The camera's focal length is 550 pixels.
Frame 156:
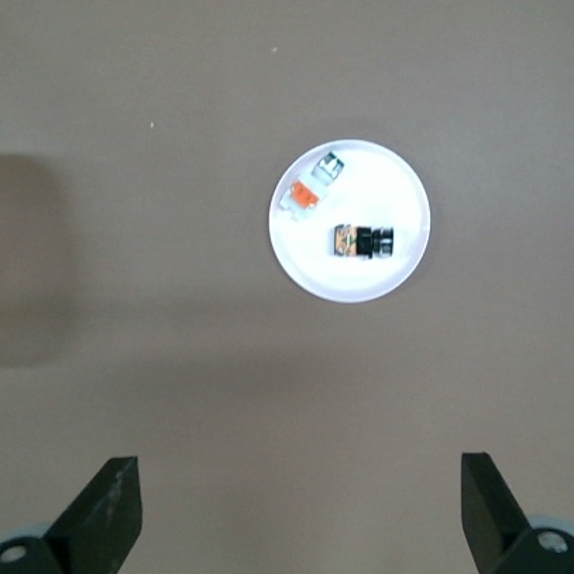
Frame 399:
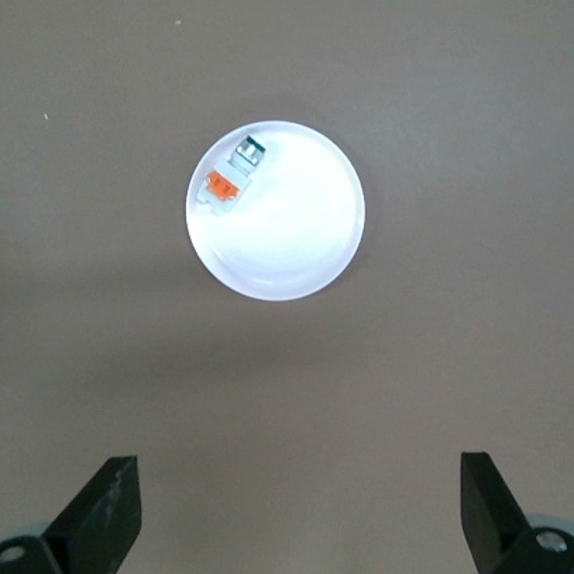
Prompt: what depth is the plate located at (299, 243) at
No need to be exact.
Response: around 23 inches

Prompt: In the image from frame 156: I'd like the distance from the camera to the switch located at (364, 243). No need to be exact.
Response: around 24 inches

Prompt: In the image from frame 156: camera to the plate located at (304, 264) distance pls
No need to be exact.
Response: around 25 inches

